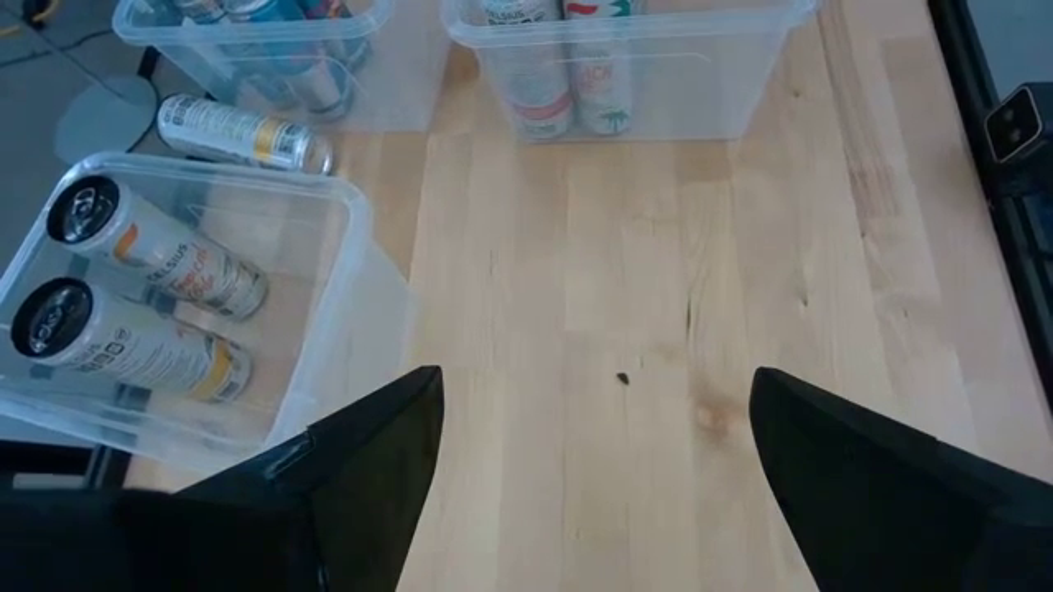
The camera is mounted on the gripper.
The span of the soda can at 86,331 from edge to edge is 5.4 cm.
The distance from the silver can at 209,130 to the soda can at 86,331 is 25.0 cm.
